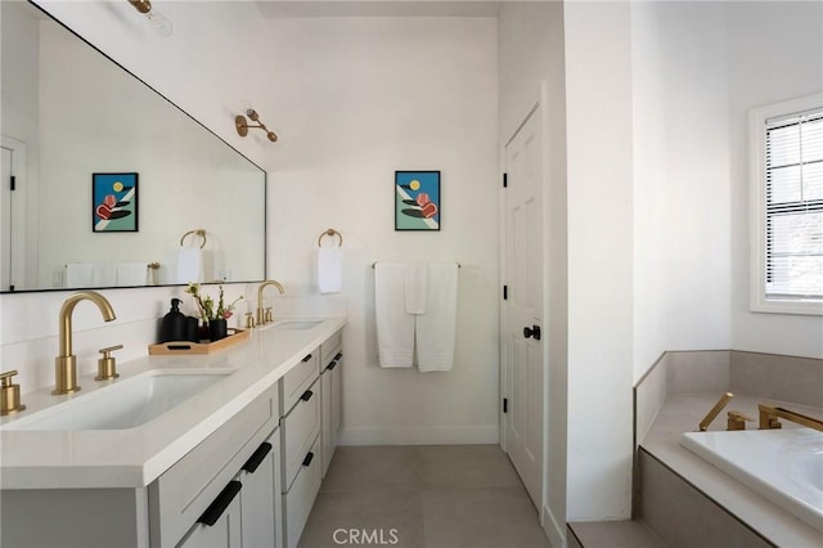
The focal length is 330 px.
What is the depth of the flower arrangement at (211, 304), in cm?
146.3
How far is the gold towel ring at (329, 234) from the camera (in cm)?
231.2
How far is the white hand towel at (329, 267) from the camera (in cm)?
222.1
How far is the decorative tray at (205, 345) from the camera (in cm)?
128.2
